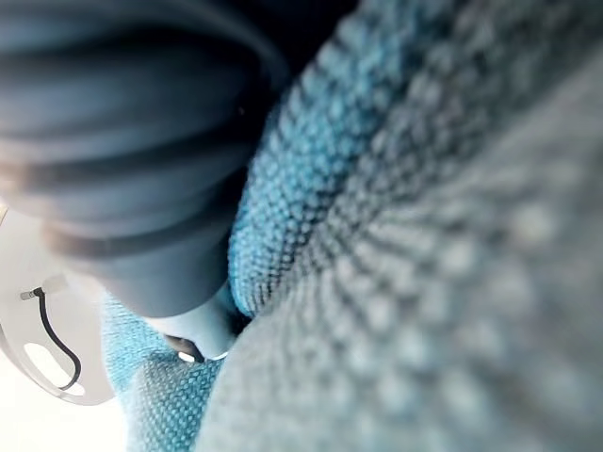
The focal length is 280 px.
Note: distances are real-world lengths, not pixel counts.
Going straight from the point at (257, 200) to the point at (214, 234) covers 1.5 cm.
The point at (214, 234) appears at a camera distance of 7.0 cm.
Along the camera's viewing axis, the point at (251, 346) is 6.7 cm out.
